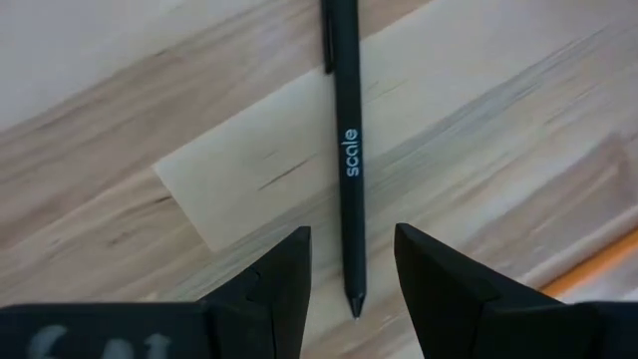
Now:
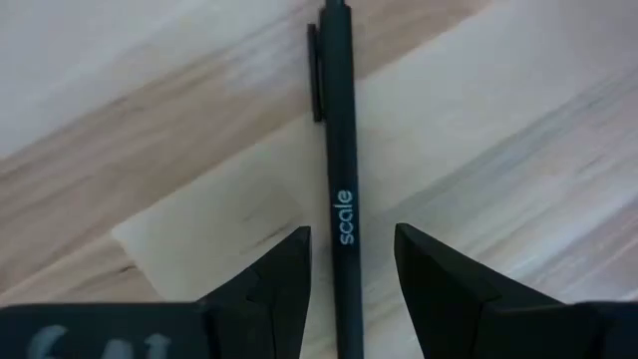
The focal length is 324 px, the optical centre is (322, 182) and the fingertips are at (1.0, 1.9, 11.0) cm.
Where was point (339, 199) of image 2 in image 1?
[346, 137]
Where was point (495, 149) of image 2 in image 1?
[479, 100]
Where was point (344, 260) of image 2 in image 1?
[352, 192]
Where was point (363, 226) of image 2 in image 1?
[366, 163]
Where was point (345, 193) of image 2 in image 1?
[351, 132]
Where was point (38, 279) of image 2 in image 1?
[89, 207]
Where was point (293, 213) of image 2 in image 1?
[306, 153]
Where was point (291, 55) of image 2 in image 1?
[305, 14]
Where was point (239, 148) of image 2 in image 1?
[260, 95]
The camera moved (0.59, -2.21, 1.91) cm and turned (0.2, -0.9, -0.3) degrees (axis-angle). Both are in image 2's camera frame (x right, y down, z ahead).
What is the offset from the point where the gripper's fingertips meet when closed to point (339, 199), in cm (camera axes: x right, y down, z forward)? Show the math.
Match in image 1: (346, 137)
Lens distortion: small
Without the rotation = (346, 137) rotated by (-0.2, 0.9, 0.3) degrees = (351, 138)
Disparity in y = 138 − 199 = -61 px
Pixels from centre = 138 − 182 = -44 px
Depth = (focal length × move down − pixels from centre × move ahead) / disparity = (324 × (-2.21) − (-44) × 1.91) / (-61) = (-716.04 − (-84.04)) / (-61) = -632 / (-61) = 10.4 cm
Right of the camera = (x − centre x) × depth / focal length = (339 − 322) × 10.4 / 324 = 0.5 cm
Down from the camera = (y − centre y) × depth / focal length = (199 − 182) × 10.4 / 324 = 0.5 cm
From the fingertips = (right, down, depth) − fingertips = (0.5, 0.5, 10.4) − (1.0, 1.9, 11.0) = (-0.5, -1.4, -0.6) cm
Between the fingers? maybe
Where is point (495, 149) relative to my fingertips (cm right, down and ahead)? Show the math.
Match in image 1: (479, 100)
Lens distortion: small
Without the rotation = (479, 100) rotated by (-0.2, 0.9, 0.3) degrees = (486, 101)
Disparity in y = 101 − 149 = -48 px
Pixels from centre = 101 − 182 = -81 px
Depth = (focal length × move down − pixels from centre × move ahead) / disparity = (324 × (-2.21) − (-81) × 1.91) / (-48) = (-716.04 − (-154.71)) / (-48) = -561.33 / (-48) = 11.7 cm
Right of the camera = (x − centre x) × depth / focal length = (495 − 322) × 11.7 / 324 = 6.2 cm
Down from the camera = (y − centre y) × depth / focal length = (149 − 182) × 11.7 / 324 = -1.2 cm
From the fingertips = (right, down, depth) − fingertips = (6.2, -1.2, 11.7) − (1.0, 1.9, 11.0) = (5.2, -3.1, 0.7) cm
Between the fingers? no
